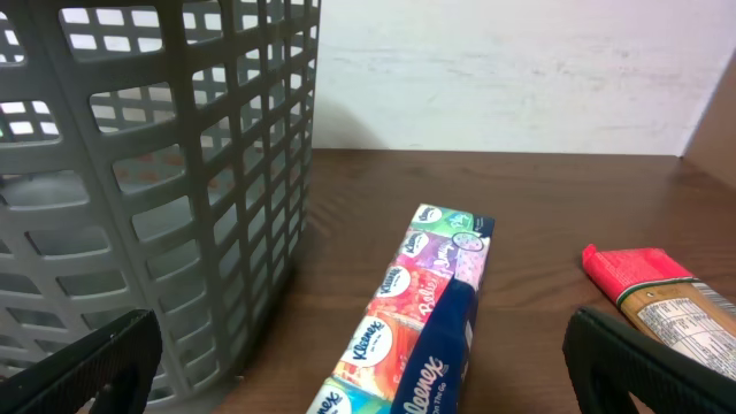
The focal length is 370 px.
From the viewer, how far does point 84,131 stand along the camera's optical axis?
0.11m

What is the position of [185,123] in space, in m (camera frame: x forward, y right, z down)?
(0.139, -0.067, -0.030)

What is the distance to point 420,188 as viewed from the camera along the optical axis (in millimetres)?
519

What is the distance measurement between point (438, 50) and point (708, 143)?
0.46 m

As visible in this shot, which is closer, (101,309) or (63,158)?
(63,158)

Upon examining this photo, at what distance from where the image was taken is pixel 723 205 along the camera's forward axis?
49.6 centimetres

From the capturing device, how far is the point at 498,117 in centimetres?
60.6

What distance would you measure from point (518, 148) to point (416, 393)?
20.94 inches

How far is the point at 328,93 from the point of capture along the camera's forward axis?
0.58 metres

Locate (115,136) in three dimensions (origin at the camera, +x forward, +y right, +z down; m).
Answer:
(0.116, -0.078, -0.022)

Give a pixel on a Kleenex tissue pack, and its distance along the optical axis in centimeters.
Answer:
(420, 311), 24.6 centimeters

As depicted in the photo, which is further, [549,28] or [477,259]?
[549,28]

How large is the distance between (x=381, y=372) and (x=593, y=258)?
0.26 meters

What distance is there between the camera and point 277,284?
307mm

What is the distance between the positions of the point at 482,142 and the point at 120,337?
620 millimetres

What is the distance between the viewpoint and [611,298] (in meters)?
0.34

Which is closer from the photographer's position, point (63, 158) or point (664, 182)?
point (63, 158)

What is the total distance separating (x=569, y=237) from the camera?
0.43 metres
